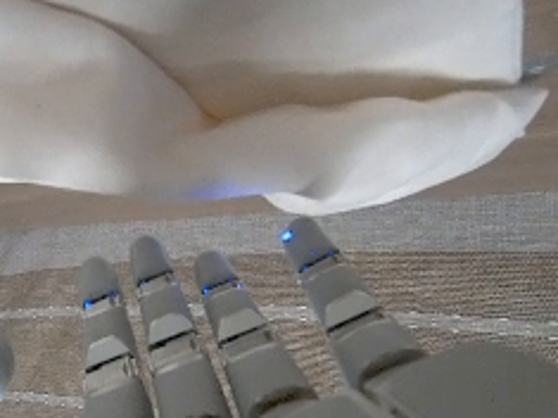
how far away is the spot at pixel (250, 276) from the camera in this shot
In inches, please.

Maybe 21.7 inches.

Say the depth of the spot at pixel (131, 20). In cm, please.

The depth is 15.8 centimeters.

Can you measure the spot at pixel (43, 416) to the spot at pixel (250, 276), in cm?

About 33.6 centimeters apart.

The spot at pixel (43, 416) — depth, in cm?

About 62.2 centimeters.

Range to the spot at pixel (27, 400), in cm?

About 63.9 centimeters.

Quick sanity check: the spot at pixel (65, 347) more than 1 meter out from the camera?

No.

